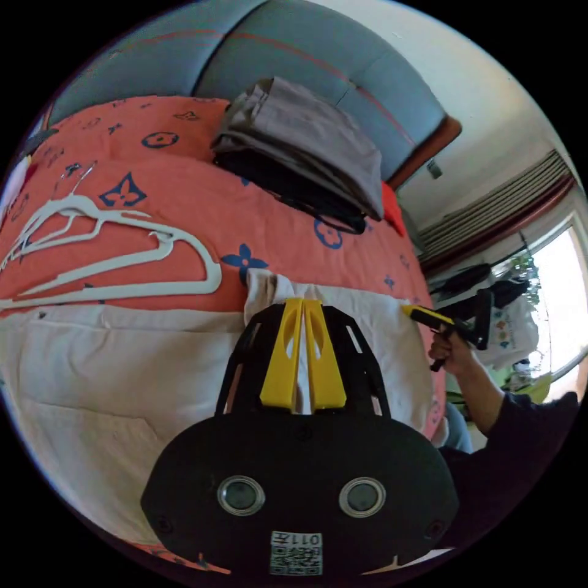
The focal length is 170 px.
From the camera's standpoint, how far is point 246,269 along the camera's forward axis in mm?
170

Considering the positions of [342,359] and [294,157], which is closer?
[342,359]

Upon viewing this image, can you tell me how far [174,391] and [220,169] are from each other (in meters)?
0.266

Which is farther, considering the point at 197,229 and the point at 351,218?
the point at 351,218

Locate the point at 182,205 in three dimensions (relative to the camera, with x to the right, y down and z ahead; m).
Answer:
(-0.125, -0.102, 0.147)

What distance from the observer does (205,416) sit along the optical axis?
0.096 meters

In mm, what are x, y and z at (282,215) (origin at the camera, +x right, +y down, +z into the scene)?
(-21, -118, 227)

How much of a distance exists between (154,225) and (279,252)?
14.2 cm

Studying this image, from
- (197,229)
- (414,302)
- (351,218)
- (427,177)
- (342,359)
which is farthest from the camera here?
(427,177)

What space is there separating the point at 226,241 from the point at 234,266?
1.18 inches

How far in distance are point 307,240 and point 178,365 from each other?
217 mm

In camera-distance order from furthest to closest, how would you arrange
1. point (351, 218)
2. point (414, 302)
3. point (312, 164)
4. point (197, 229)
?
point (414, 302) → point (351, 218) → point (312, 164) → point (197, 229)

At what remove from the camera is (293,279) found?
0.202m

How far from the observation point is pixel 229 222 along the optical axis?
175mm

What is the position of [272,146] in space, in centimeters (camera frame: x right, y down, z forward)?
(-3.1, -19.3, 16.5)

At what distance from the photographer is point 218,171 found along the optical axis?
0.609 feet

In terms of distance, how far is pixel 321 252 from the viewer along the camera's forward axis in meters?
0.248

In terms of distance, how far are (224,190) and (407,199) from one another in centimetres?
132.1

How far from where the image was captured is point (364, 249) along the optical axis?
1.075 feet

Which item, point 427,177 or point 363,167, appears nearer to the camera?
point 363,167

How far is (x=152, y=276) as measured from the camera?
0.117m

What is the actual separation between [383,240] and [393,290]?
0.491ft

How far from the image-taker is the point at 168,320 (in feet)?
0.324
